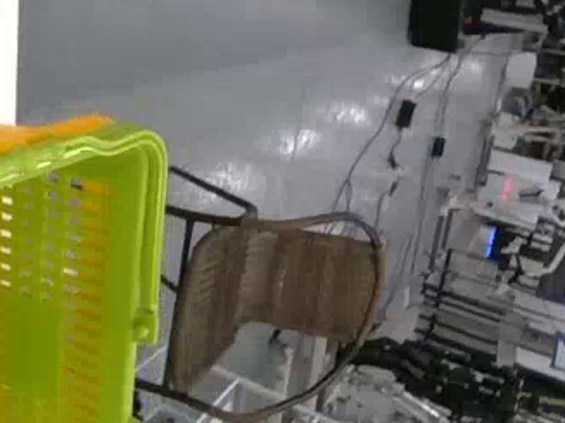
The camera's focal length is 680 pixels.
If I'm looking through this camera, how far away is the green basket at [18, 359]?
1.5 feet
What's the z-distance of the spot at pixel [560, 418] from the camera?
14.8 feet
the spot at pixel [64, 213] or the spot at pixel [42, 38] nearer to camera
the spot at pixel [64, 213]
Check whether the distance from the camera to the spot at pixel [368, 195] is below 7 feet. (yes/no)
no
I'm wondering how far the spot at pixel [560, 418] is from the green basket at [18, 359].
15.2 feet
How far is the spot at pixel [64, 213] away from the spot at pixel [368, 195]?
13.9 feet
